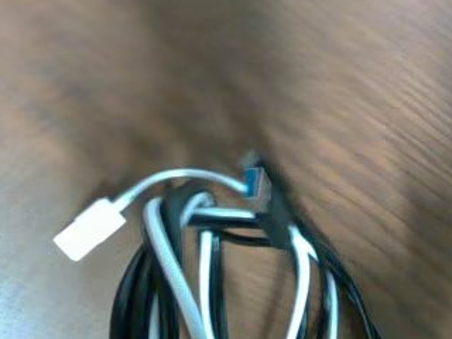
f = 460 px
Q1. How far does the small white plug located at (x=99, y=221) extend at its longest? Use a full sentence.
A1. The span of the small white plug located at (x=99, y=221) along its longest direction is 0.028 metres.

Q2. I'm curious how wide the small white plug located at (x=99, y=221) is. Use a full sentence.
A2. The small white plug located at (x=99, y=221) has a width of 0.015 metres.

